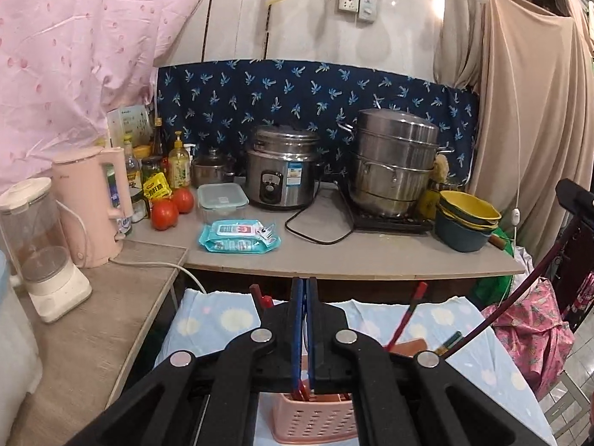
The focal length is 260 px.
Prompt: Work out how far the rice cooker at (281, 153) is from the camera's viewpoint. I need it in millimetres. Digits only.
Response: 780

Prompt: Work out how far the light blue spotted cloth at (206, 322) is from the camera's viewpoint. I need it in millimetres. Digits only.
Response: 422

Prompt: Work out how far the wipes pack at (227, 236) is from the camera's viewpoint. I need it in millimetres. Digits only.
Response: 608

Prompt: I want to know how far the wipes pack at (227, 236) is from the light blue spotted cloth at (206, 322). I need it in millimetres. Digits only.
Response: 236

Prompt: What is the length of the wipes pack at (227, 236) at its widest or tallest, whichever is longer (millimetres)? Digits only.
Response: 200

